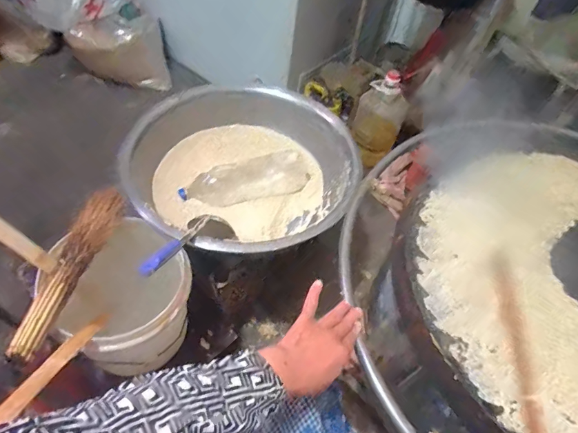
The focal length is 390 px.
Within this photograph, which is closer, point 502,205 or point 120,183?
point 502,205

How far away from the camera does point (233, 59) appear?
6.315 ft

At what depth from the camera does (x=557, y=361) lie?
20.08 inches

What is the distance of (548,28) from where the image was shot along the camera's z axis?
3.687ft

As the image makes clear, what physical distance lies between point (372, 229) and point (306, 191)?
301mm

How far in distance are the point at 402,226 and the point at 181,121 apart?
25.77 inches

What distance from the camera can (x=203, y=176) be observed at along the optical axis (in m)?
0.937

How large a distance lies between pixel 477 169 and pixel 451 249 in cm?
20.2

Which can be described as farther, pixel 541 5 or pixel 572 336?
pixel 541 5

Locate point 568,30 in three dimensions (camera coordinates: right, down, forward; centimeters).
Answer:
(76.3, -50.6, 110.7)

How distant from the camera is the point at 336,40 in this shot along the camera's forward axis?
140.0cm

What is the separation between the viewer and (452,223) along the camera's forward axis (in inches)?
24.83

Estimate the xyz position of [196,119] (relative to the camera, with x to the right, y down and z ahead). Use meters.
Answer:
(-0.247, -0.255, 1.032)

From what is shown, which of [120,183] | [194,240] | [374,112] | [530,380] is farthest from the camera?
[374,112]

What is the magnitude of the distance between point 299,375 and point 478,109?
116.1cm

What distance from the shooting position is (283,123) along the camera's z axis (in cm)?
106.3

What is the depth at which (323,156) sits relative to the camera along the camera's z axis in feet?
3.406

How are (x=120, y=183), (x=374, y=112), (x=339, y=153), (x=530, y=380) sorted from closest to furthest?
(x=530, y=380) → (x=120, y=183) → (x=339, y=153) → (x=374, y=112)

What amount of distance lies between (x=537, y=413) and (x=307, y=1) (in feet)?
4.051

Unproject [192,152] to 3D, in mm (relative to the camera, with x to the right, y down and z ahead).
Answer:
(-255, -166, 1016)

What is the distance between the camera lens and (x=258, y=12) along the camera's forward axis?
1781 mm

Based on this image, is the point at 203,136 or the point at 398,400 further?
the point at 203,136

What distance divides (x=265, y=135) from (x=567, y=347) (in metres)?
0.802
